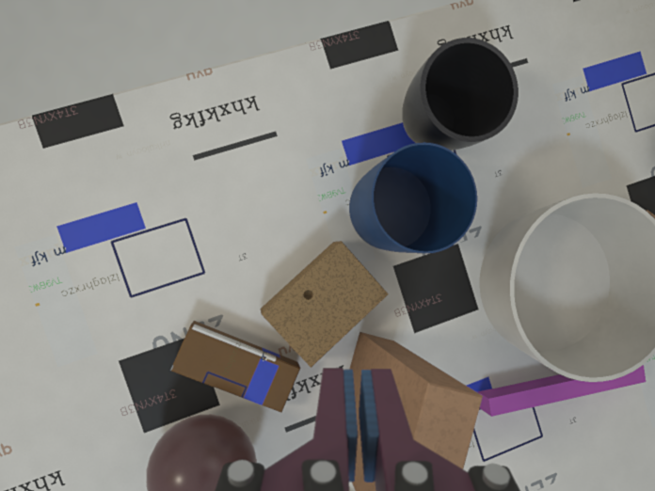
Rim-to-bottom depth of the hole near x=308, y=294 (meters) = 0.005
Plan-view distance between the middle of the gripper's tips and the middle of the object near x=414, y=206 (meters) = 0.100
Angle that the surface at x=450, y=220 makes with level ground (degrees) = 89
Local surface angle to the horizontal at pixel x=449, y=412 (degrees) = 0
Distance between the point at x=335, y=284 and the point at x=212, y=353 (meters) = 0.092
